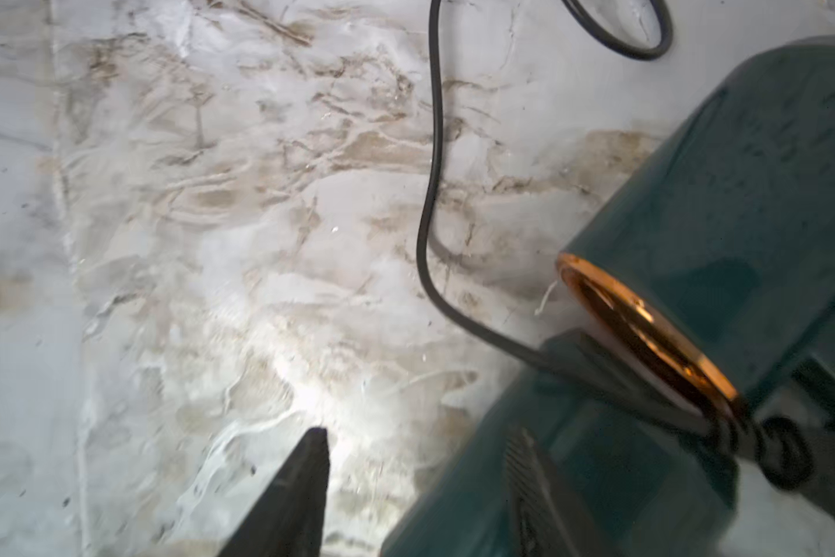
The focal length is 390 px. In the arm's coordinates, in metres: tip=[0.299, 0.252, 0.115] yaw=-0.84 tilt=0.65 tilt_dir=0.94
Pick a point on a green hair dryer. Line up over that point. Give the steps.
Green hair dryer: at (775, 191)
Where the gripper would land: (452, 373)
Error right in the picture ≈ 0.101 m
Error up in the picture ≈ 0.062 m
Picture right, in the arm's axes = (cos(yaw), sin(yaw)) = (cos(-0.84), sin(-0.84)) = (0.667, -0.745)
Picture up, in the arm's axes = (-sin(yaw), cos(yaw)) = (0.745, 0.667)
Move = error right × picture right + error up × picture up = 0.101 × (0.667, -0.745) + 0.062 × (0.745, 0.667) = (0.114, -0.034) m
Target = tip + move = (0.299, 0.252) + (0.114, -0.034) = (0.413, 0.218) m
Distance to move = √(0.114² + (-0.034)²) = 0.119 m
Lined up before moving (within 0.02 m)? 0.119 ≥ 0.02, so no
